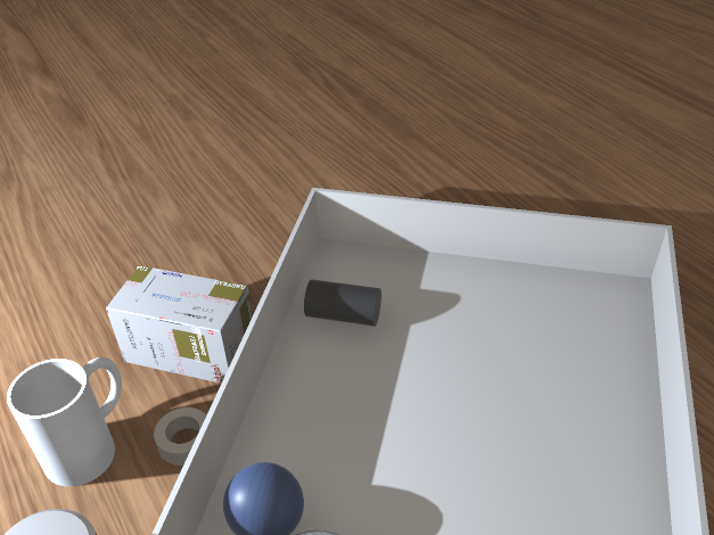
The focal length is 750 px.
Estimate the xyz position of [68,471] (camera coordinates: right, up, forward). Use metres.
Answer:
(-0.257, -0.182, 0.660)

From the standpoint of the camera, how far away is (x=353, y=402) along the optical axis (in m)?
0.737

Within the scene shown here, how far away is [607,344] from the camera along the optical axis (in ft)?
2.581

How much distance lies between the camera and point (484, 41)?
1.346 metres

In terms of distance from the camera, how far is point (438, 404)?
73.2 centimetres

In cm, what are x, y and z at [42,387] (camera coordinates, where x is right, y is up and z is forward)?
(-28.3, -10.8, 66.9)

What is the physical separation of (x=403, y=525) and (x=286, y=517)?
107 millimetres

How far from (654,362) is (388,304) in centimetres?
28.1

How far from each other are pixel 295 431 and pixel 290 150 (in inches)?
19.85

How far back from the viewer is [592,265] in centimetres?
86.9

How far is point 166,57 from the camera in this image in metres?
1.339

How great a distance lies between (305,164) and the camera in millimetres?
1066

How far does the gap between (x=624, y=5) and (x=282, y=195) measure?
0.839 metres

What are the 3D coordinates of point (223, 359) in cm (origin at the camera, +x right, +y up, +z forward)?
(-13.1, -9.0, 73.4)

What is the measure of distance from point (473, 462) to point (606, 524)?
0.399 feet

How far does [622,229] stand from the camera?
82.9 centimetres

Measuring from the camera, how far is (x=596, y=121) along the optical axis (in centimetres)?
113.0
